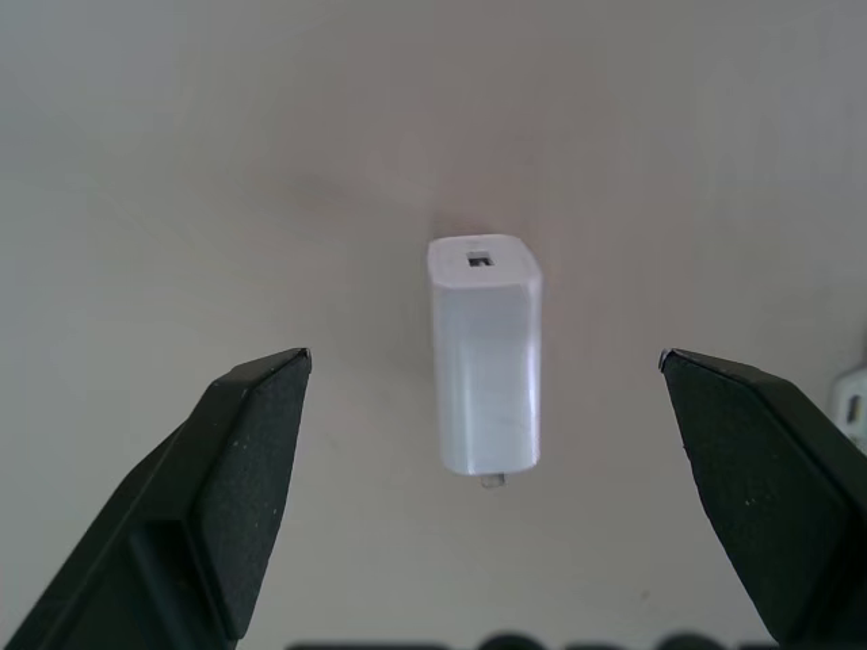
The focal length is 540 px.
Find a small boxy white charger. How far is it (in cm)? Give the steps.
Location: (485, 276)
Edge pixels: (436, 364), (540, 357)
Apparent size = √((540 - 436)² + (364 - 357)²) = 104 px
Real size ≈ 2.2 cm
Distance from the camera = focal length × real size / apparent size = 540 × 2.2 / 104 = 11.4 cm
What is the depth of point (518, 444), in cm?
11.8
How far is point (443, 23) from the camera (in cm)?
11.5
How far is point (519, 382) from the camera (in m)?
0.11
